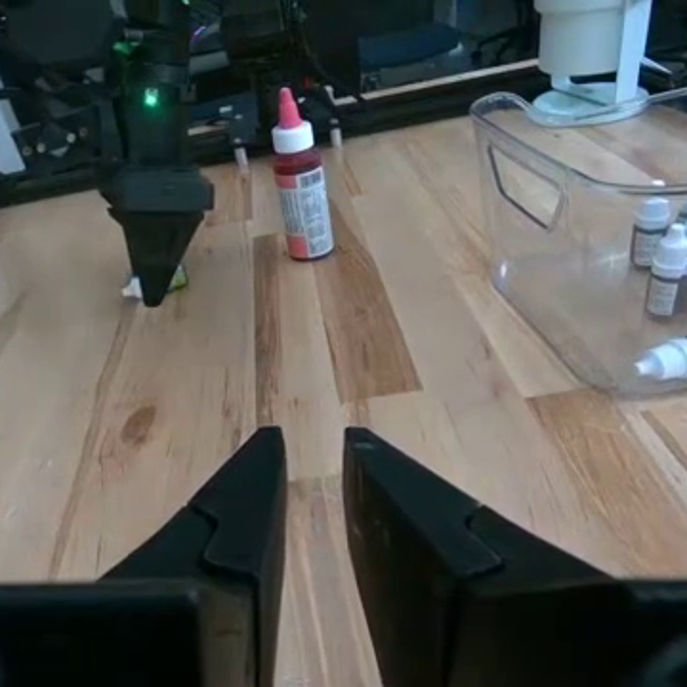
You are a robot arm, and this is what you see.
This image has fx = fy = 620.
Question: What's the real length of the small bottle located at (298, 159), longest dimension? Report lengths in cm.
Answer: 12.1 cm

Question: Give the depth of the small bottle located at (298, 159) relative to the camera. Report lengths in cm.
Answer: 42.7 cm

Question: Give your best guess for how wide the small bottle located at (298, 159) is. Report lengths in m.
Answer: 0.034 m

